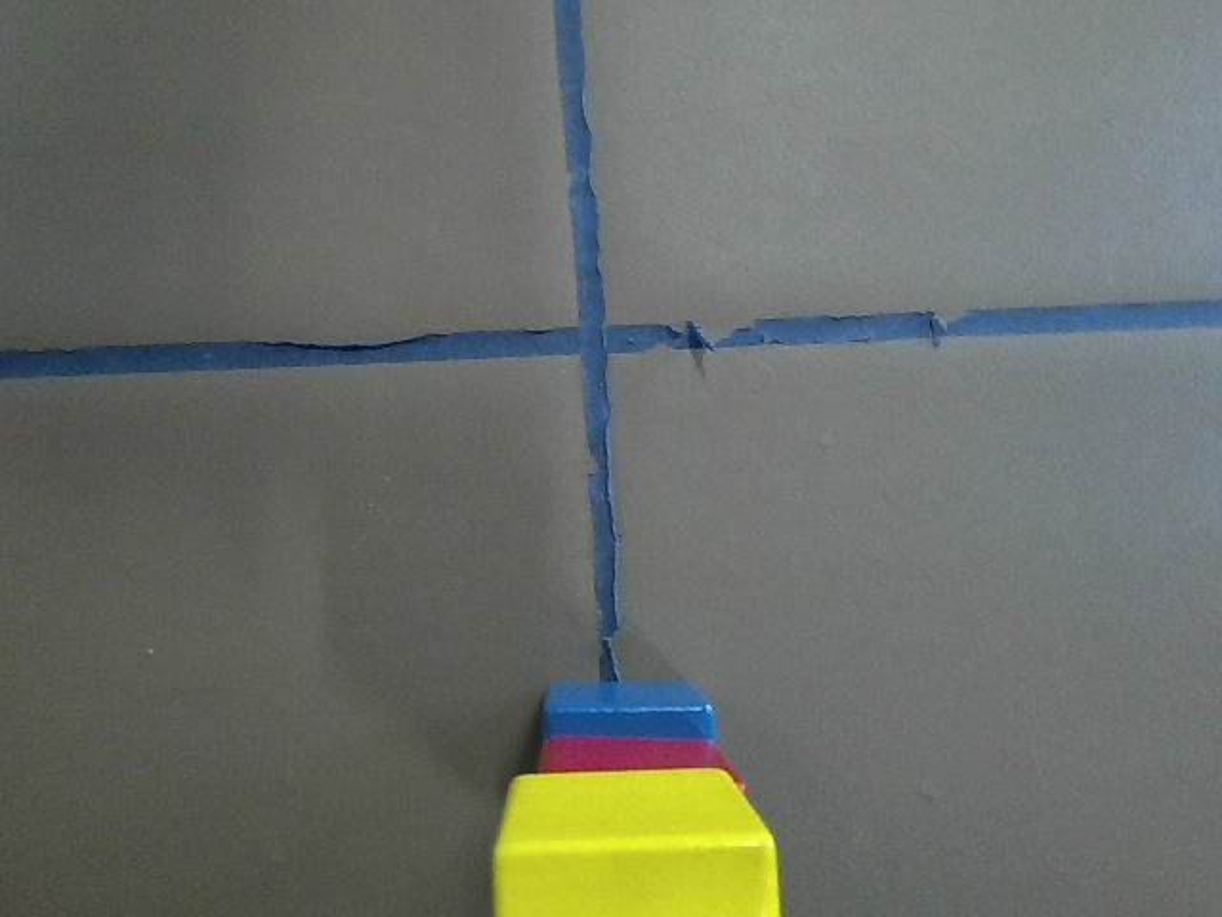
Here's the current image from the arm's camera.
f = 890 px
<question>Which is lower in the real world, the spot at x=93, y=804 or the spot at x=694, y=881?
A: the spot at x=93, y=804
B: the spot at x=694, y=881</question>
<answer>A</answer>
